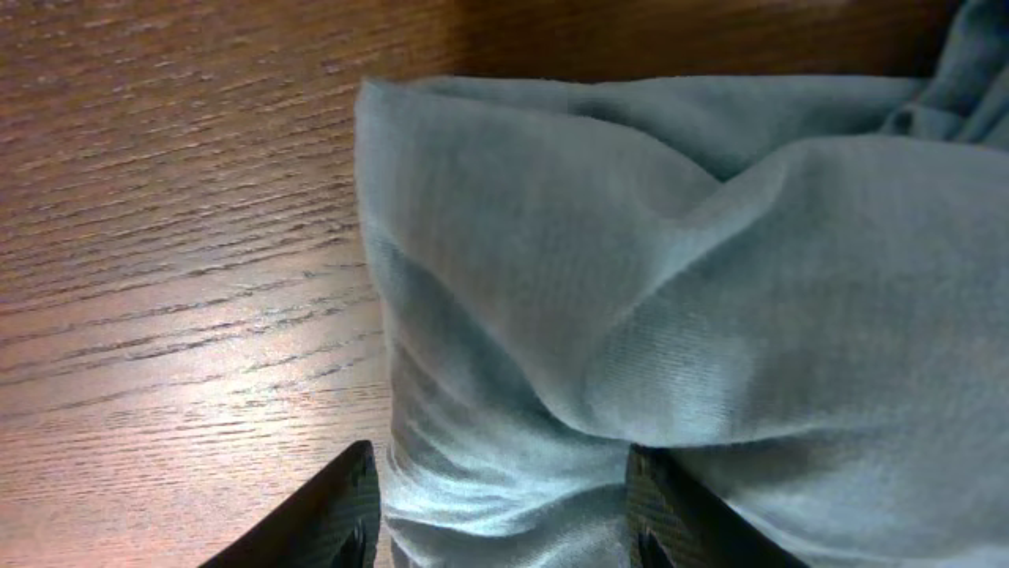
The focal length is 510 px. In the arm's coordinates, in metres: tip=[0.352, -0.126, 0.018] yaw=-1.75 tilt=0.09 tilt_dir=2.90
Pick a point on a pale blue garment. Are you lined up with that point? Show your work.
Pale blue garment: at (688, 257)
Where the gripper would land: (501, 459)
Offset right in the picture ≈ 0.028 m
Offset up in the picture ≈ 0.043 m
Picture right, in the arm's axes = (cos(yaw), sin(yaw)) = (cos(-1.75), sin(-1.75)) = (-0.178, -0.984)
Picture up, in the arm's axes = (-sin(yaw), cos(yaw)) = (0.984, -0.178)
Move = offset right × picture right + offset up × picture up = 0.028 × (-0.178, -0.984) + 0.043 × (0.984, -0.178) = (0.037, -0.035) m
New position = tip + move = (0.352, -0.126) + (0.037, -0.035) = (0.389, -0.161) m
Distance to move = √(0.037² + (-0.035)²) = 0.051 m
Lined up (within 0.02 m)? 0.051 ≥ 0.02, so no
